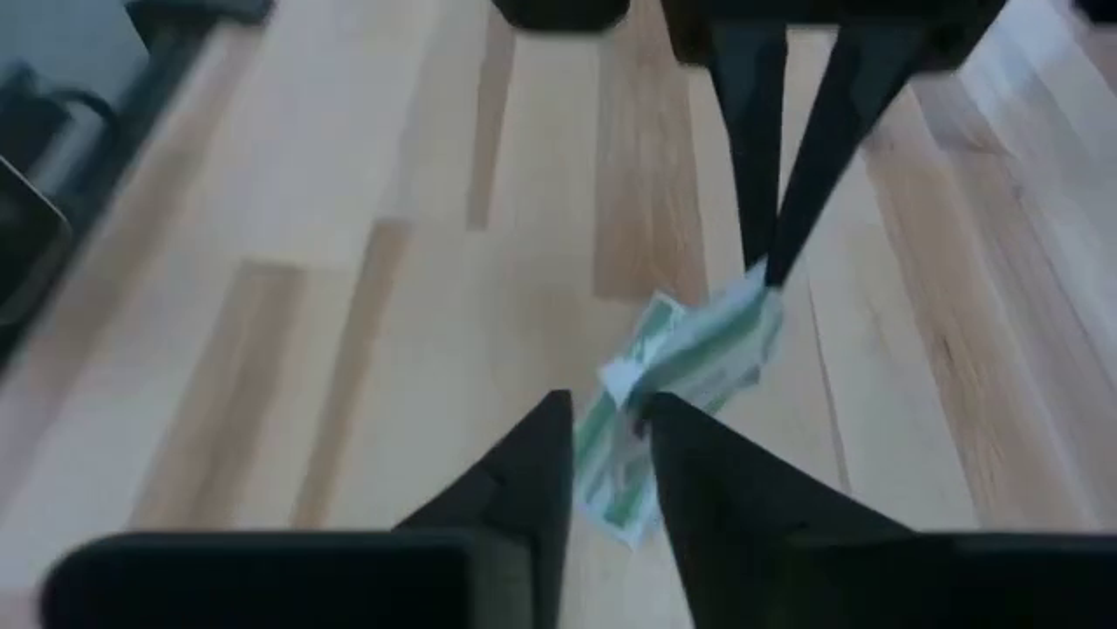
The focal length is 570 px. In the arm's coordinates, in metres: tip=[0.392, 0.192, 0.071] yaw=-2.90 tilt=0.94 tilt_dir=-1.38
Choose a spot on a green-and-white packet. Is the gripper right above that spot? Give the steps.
Green-and-white packet: pixel (695, 355)
Going straight down, the gripper lands at: (576, 516)
Error right in the picture ≈ 0.018 m
Error up in the picture ≈ 0.014 m
Picture right, in the arm's axes = (cos(yaw), sin(yaw)) = (cos(-2.90), sin(-2.90)) = (-0.971, -0.239)
Picture up, in the arm's axes = (-sin(yaw), cos(yaw)) = (0.239, -0.971)
Move = error right × picture right + error up × picture up = 0.018 × (-0.971, -0.239) + 0.014 × (0.239, -0.971) = (-0.014, -0.018) m
Goal = tip + move = (0.392, 0.192) + (-0.014, -0.018) = (0.378, 0.174) m
Length of the move = √((-0.014)² + (-0.018)²) = 0.023 m
Lined up (within 0.02 m)? 0.023 ≥ 0.02, so no
